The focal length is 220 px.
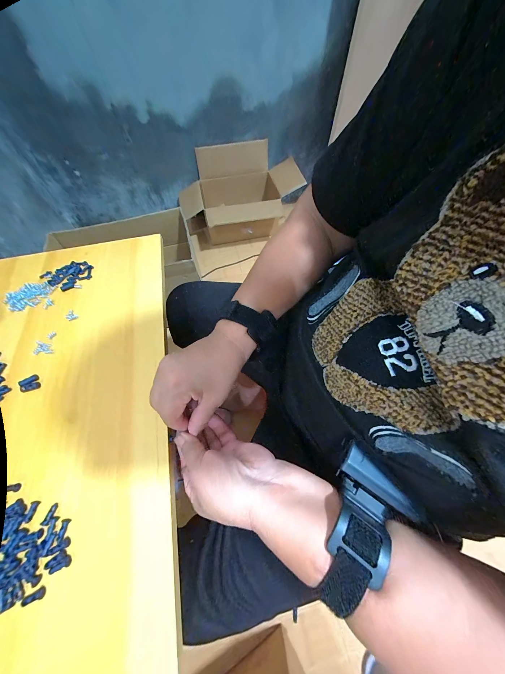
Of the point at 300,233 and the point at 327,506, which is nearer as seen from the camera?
the point at 327,506

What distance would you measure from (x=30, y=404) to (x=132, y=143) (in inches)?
40.84

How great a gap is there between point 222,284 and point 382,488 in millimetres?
404

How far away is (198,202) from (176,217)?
459 millimetres

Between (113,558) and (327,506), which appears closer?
(327,506)

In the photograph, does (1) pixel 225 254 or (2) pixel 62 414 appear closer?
(2) pixel 62 414

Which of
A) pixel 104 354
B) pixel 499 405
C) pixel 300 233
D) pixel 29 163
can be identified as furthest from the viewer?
pixel 29 163

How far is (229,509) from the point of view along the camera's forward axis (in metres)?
0.176

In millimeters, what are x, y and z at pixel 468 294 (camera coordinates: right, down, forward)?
(114, -22, 117)

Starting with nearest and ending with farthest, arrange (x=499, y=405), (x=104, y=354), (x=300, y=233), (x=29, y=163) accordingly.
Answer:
(x=499, y=405), (x=300, y=233), (x=104, y=354), (x=29, y=163)

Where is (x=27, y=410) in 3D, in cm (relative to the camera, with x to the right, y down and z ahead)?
(-26.6, 8.8, 26.2)

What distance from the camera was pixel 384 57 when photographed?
2.797 feet

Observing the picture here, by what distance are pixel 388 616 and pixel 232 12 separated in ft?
3.397

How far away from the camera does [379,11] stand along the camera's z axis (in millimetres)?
724

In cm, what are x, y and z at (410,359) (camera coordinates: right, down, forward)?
(11.7, 1.7, 16.3)

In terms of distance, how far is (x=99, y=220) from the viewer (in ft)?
3.595

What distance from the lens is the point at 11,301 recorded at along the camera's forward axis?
1.105 ft

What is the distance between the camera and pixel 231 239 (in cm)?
113.2

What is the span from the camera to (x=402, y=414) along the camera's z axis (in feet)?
0.496

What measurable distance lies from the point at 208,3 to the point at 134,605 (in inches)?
40.03

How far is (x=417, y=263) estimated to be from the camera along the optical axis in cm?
13.5

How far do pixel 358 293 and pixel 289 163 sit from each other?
1317 mm

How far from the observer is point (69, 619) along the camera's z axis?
0.268 metres
